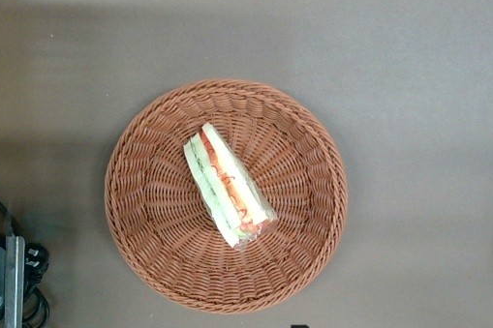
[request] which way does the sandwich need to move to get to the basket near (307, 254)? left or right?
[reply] Right.
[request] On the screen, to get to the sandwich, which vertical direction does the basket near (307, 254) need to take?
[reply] Up.
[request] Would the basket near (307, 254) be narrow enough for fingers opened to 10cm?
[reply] No.
